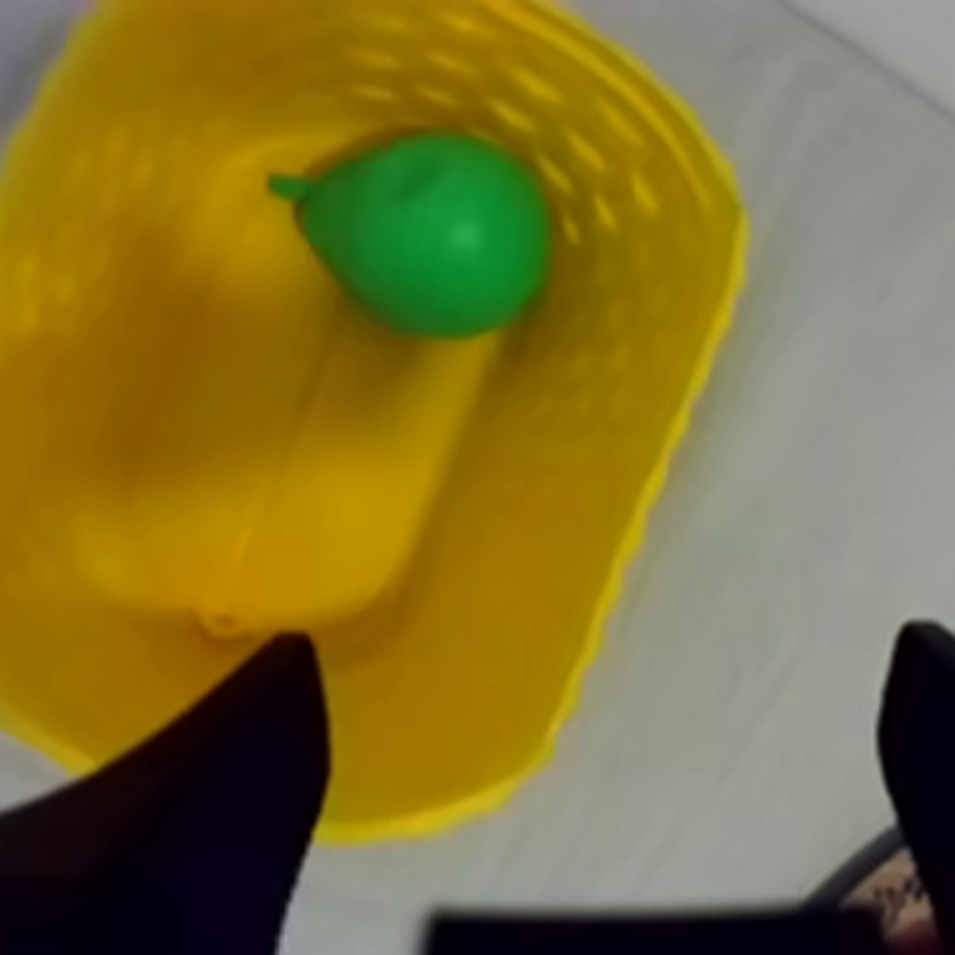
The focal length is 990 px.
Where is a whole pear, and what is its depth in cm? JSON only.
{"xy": [422, 237], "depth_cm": 26.7}
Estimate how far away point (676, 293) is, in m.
0.259
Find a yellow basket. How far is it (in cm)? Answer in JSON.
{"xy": [24, 433], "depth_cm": 25.0}
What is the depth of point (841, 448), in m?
0.397
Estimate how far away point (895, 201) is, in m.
0.407
